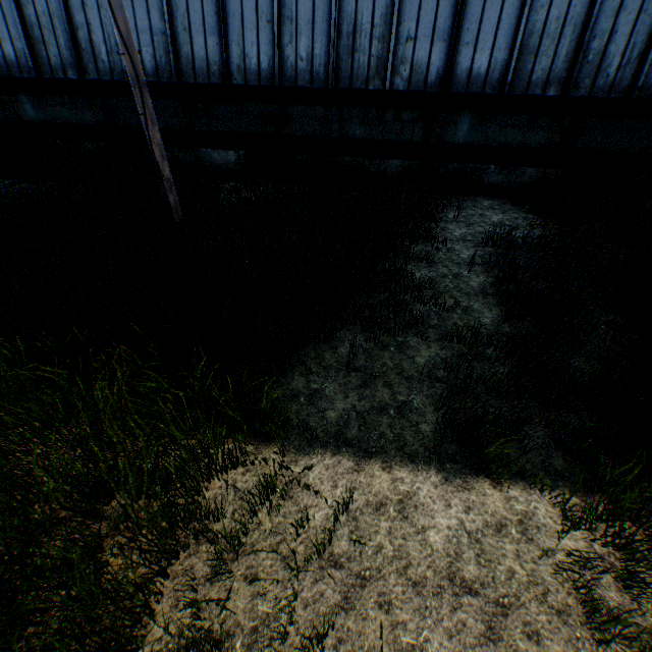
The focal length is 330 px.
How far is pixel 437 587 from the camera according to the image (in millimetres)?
2408

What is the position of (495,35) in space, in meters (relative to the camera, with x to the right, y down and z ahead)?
(3.99, -6.84, 7.67)

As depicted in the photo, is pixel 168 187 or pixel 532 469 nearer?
pixel 532 469

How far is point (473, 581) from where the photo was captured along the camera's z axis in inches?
96.0

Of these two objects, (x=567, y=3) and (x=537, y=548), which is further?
(x=567, y=3)

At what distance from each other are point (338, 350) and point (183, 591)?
276cm

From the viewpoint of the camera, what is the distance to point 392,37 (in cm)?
788

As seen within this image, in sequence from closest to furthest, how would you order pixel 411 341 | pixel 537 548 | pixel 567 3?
pixel 537 548 → pixel 411 341 → pixel 567 3

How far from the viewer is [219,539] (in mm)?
2619

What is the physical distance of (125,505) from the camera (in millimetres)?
2566

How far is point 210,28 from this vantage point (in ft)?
27.6

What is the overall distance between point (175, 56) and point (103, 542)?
11.2 meters

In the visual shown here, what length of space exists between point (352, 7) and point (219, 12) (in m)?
3.33

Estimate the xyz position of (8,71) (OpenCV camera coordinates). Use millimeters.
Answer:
(-9347, -7486, 9602)

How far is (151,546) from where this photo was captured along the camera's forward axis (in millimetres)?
2428

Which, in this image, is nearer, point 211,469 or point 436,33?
point 211,469

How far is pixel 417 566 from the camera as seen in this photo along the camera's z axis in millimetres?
2502

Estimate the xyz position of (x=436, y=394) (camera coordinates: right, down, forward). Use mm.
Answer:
(1273, 792, 3756)

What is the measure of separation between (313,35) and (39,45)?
7.84 meters

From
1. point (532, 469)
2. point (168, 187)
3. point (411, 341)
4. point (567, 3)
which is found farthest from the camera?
point (567, 3)

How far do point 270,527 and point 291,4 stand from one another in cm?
1089

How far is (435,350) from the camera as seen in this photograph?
169 inches

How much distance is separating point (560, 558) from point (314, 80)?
34.4 feet
